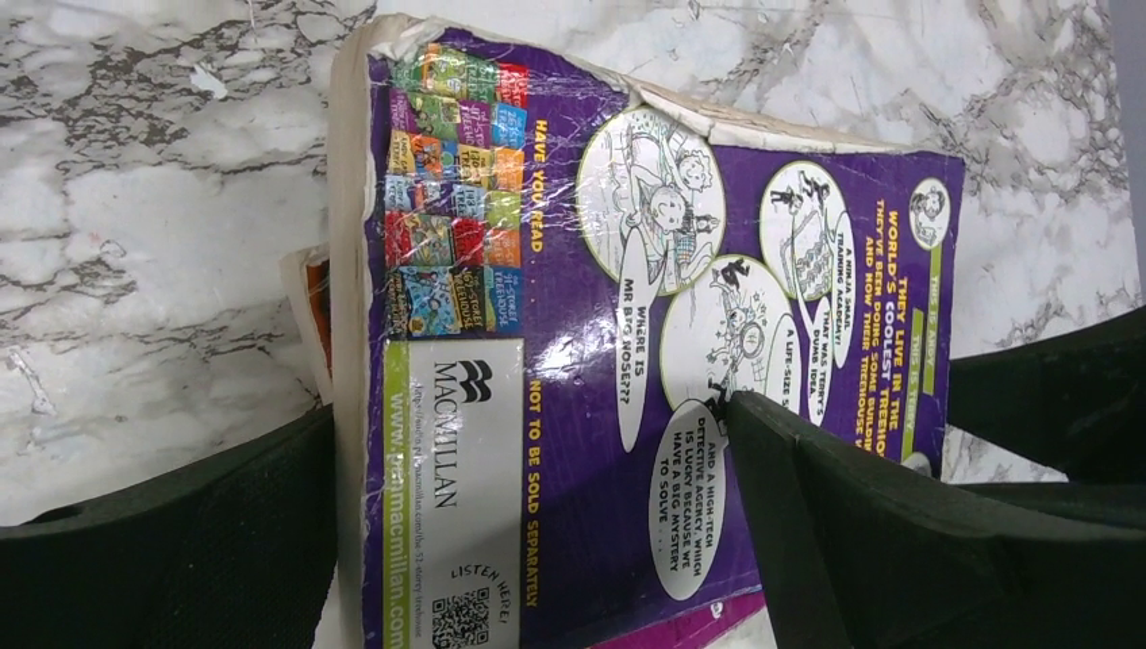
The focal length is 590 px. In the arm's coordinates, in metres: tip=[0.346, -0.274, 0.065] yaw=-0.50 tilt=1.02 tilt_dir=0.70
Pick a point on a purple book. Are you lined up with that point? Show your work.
Purple book: at (702, 267)
Going straight down, the gripper lands at: (549, 404)
Error right in the picture ≈ 0.026 m
Error up in the picture ≈ 0.034 m
Picture right, in the arm's axes = (cos(yaw), sin(yaw)) = (cos(-0.50), sin(-0.50)) = (0.878, -0.479)
Picture up, in the arm's axes = (-sin(yaw), cos(yaw)) = (0.479, 0.878)
Move = error right * picture right + error up * picture up = 0.026 * (0.878, -0.479) + 0.034 * (0.479, 0.878) = (0.039, 0.017) m
Goal = tip + move = (0.346, -0.274) + (0.039, 0.017) = (0.385, -0.257) m
Length of the move = sqrt(0.039^2 + 0.017^2) = 0.043 m
Lined up (within 0.02 m)? 0.043 >= 0.02, so no
